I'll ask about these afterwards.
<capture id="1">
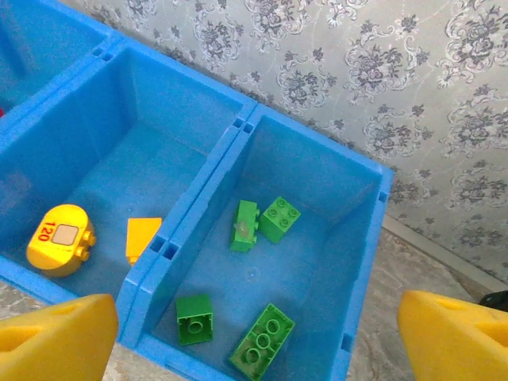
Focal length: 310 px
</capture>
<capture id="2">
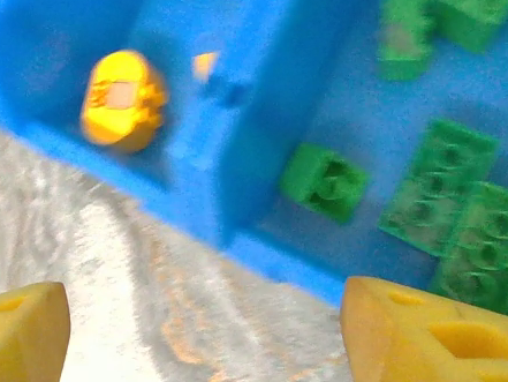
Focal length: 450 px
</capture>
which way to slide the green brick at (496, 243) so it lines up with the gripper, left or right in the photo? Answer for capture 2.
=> left
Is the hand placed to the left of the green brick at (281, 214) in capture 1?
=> yes
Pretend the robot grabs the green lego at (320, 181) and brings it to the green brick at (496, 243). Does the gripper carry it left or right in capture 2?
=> right
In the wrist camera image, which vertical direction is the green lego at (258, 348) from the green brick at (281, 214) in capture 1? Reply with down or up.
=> down
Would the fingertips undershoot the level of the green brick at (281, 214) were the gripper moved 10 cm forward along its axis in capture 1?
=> yes
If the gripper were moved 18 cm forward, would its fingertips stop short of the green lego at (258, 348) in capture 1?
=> no
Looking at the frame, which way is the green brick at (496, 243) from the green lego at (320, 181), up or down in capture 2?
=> down
